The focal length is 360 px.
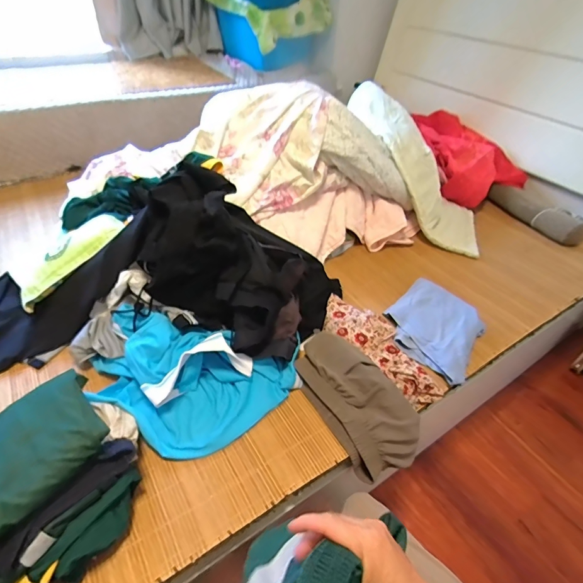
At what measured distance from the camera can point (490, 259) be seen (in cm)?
124.1

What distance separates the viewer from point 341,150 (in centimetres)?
102.1

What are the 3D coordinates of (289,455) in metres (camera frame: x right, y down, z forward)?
(-0.004, 0.312, 0.694)

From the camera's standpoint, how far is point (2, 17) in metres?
1.549

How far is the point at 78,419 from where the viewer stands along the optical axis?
0.551 meters

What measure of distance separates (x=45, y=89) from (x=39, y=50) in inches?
17.48

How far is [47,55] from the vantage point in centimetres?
166.8

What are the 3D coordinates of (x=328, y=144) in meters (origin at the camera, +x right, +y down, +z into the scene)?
(0.101, -0.403, 0.998)

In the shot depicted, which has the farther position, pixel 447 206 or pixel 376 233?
pixel 447 206

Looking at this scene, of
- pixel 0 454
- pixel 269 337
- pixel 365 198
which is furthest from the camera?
pixel 365 198

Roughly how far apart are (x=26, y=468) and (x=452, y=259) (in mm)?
1208

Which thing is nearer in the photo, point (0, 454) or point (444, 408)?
point (0, 454)

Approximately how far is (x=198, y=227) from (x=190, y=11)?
5.478ft

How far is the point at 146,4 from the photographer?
1676 mm

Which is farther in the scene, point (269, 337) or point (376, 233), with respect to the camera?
point (376, 233)

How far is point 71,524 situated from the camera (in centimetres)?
51.8

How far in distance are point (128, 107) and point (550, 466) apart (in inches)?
76.42

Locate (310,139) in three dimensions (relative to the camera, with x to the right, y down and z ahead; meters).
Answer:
(0.052, -0.413, 0.988)

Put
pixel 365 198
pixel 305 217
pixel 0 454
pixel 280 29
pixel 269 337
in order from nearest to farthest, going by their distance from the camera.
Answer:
pixel 0 454, pixel 269 337, pixel 305 217, pixel 365 198, pixel 280 29

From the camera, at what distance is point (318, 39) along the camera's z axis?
5.455ft

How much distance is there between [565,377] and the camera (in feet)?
4.639

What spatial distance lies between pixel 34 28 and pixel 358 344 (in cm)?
196.9

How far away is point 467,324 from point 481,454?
51.2 cm
